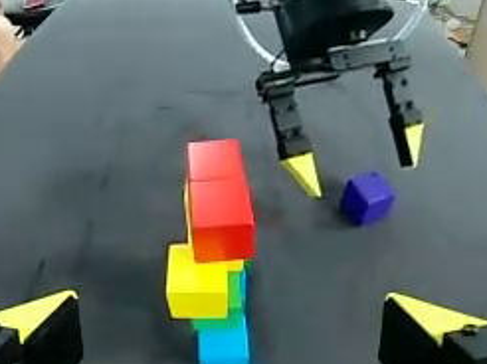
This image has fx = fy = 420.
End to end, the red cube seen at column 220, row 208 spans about 4.1 cm.
